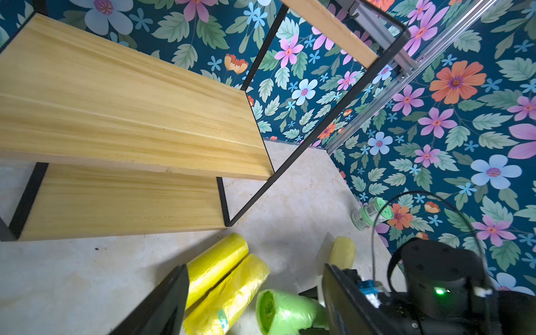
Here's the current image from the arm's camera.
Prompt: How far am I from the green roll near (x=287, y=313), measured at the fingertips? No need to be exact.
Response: 20 cm.

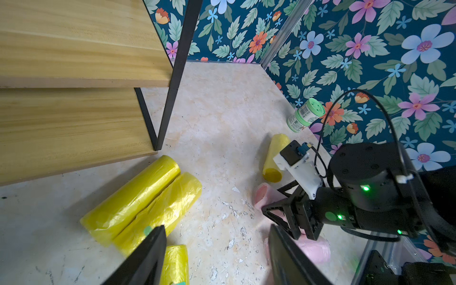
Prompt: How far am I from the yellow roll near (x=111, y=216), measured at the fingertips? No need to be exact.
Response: 19 cm.

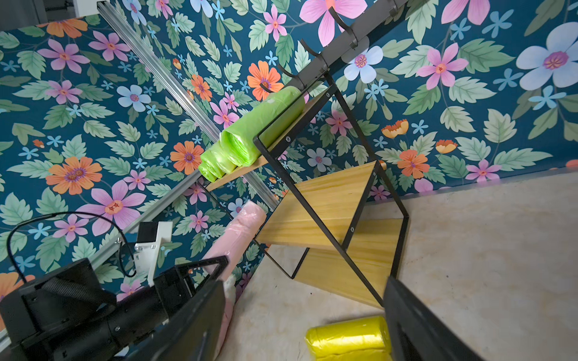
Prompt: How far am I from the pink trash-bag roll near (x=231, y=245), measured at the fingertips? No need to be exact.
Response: 28 cm.

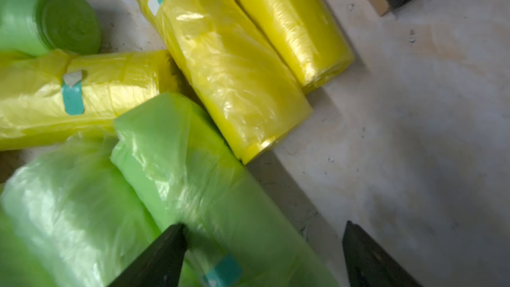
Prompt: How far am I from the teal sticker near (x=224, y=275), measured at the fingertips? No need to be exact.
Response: 2 cm.

